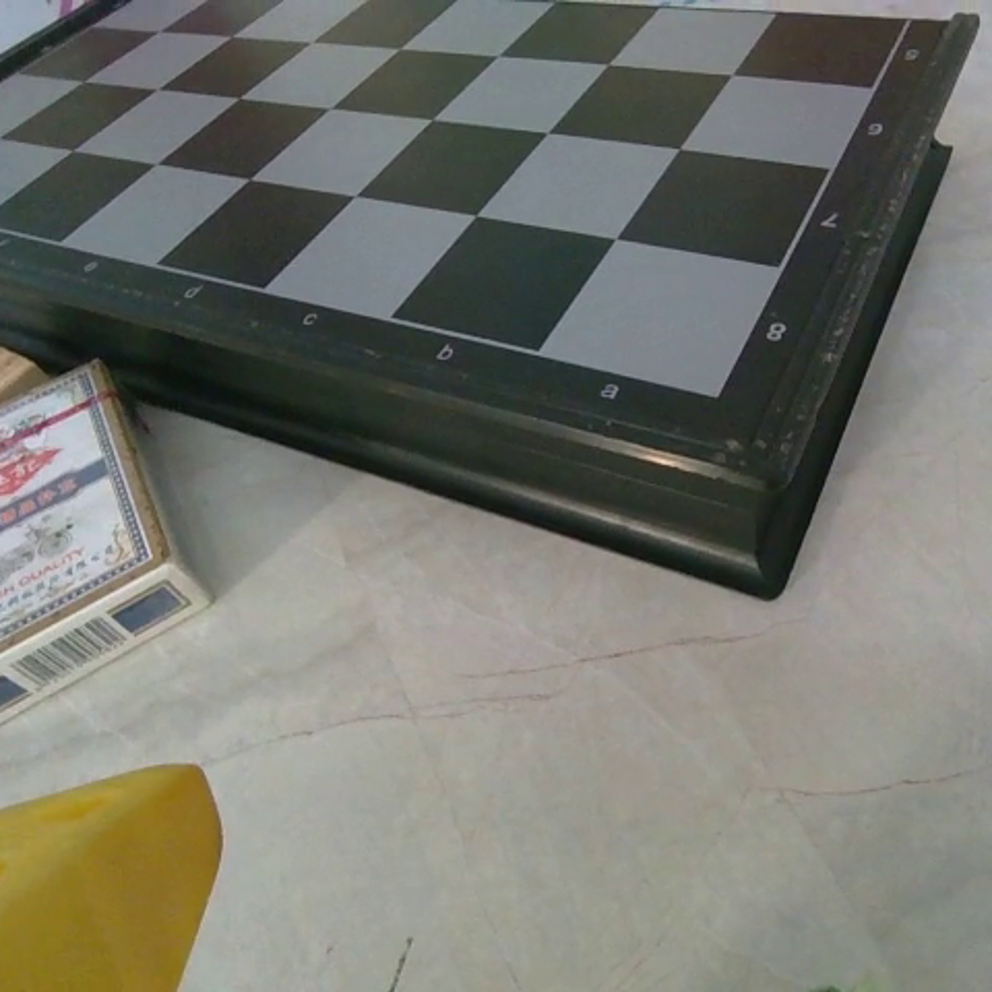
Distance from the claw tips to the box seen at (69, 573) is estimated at 15.5cm.
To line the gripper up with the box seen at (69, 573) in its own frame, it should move 12.4cm to the left and 2.4cm down.
